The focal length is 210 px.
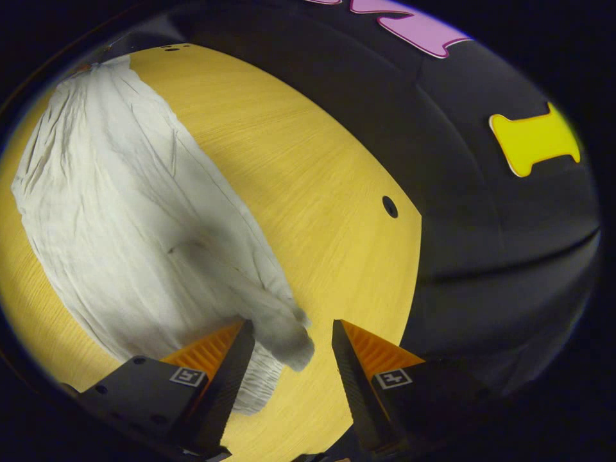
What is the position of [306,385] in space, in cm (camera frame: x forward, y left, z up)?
(15.7, -0.2, -18.3)

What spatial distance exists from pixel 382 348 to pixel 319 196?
0.765 ft

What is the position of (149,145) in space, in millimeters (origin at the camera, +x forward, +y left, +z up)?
(154, 168, 107)

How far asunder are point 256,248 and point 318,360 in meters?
0.15

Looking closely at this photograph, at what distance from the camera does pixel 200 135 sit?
201 mm

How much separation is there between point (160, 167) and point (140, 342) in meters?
0.18

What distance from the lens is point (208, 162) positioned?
19.2cm

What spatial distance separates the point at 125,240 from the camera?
0.12 meters

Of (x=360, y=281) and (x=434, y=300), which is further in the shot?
(x=434, y=300)

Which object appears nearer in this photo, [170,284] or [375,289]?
[170,284]

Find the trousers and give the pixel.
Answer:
[138,219]

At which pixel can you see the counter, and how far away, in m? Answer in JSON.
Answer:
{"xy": [299, 192], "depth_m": 0.265}

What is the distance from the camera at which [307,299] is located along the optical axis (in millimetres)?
209

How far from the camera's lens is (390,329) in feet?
0.91

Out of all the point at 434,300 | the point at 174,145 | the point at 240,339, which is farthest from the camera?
the point at 434,300

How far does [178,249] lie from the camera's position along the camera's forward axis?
146 millimetres

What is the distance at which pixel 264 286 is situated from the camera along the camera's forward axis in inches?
7.08

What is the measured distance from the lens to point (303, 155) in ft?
0.99

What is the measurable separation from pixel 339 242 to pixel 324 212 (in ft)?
0.16
